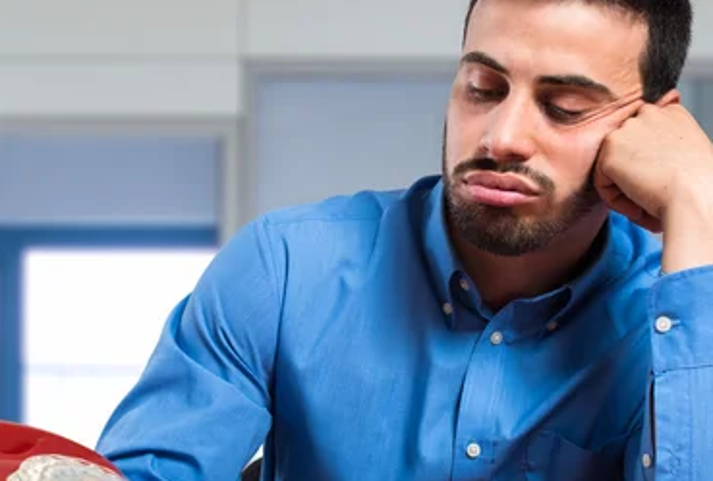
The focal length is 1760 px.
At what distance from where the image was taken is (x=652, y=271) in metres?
1.73

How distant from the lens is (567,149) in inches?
61.7

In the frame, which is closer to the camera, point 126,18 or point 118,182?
point 126,18

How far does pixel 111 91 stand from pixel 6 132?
397 mm

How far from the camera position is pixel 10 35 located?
20.1ft

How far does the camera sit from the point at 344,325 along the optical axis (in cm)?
164

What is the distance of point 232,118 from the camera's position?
6224mm

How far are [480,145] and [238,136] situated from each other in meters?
4.73

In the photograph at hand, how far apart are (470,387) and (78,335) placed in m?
7.85

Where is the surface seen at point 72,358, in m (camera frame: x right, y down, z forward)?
(-1.46, 0.61, 9.00)

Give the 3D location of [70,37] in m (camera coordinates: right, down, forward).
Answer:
(-1.00, -0.71, 6.15)

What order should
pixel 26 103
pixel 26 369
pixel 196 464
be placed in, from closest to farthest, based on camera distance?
1. pixel 196 464
2. pixel 26 103
3. pixel 26 369

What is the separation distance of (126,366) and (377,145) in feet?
11.3

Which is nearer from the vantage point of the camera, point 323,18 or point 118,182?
point 323,18

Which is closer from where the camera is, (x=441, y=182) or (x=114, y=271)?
(x=441, y=182)

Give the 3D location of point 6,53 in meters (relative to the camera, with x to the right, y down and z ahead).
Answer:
(-1.23, -0.66, 6.14)

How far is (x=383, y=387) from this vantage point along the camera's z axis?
1.62 m

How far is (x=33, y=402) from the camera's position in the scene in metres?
7.86

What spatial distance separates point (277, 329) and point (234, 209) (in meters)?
4.62

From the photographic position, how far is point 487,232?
156cm

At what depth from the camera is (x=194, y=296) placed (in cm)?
163

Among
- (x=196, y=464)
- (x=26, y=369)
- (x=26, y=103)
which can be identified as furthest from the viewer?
(x=26, y=369)

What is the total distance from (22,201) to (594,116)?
857 cm
